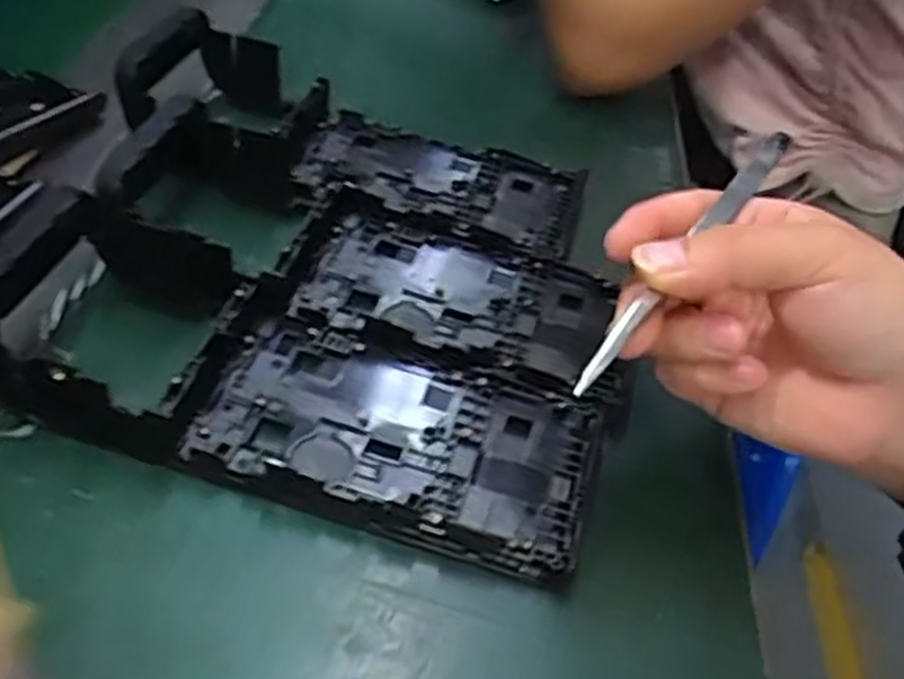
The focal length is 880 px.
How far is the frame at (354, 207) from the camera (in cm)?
36.2
